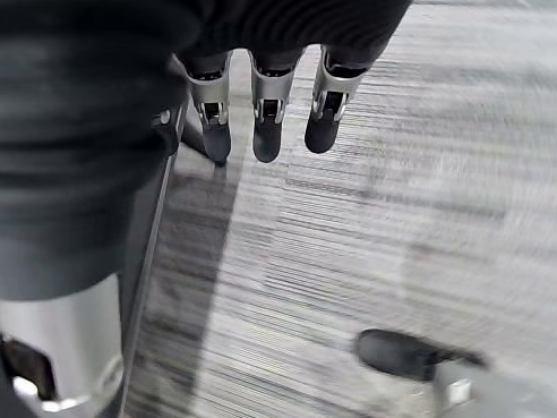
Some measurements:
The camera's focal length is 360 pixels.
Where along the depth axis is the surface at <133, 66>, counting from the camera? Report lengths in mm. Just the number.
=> 55
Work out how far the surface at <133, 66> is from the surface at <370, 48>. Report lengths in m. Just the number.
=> 0.079
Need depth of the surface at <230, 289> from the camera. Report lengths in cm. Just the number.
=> 61.6
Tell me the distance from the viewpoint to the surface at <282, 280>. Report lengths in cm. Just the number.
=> 59.9
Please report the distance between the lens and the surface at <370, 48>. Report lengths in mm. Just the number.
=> 113
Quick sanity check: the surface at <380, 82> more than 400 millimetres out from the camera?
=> Yes
